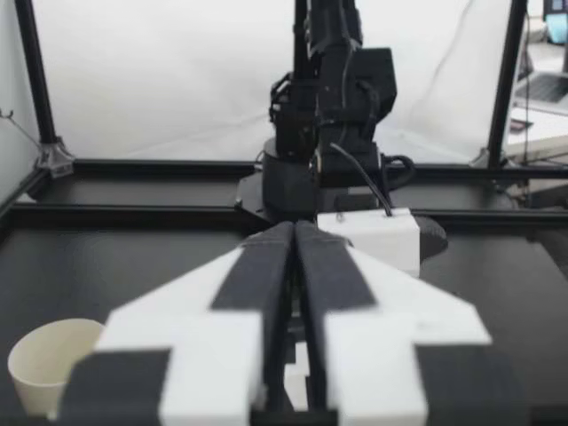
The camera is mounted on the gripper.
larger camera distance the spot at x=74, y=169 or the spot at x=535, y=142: spot at x=535, y=142
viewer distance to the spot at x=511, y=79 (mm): 780
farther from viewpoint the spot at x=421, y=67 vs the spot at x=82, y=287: spot at x=421, y=67
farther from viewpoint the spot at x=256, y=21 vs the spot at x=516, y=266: spot at x=256, y=21
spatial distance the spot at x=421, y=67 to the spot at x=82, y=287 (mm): 543
